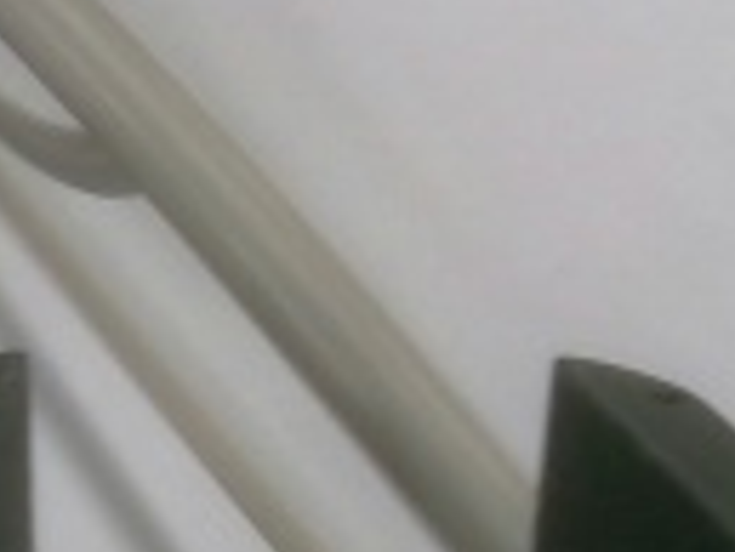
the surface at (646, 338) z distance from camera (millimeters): 278
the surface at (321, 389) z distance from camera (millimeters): 249
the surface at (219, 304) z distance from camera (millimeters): 262
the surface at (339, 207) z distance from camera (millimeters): 282
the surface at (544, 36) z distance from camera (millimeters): 324
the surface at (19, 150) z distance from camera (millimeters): 272
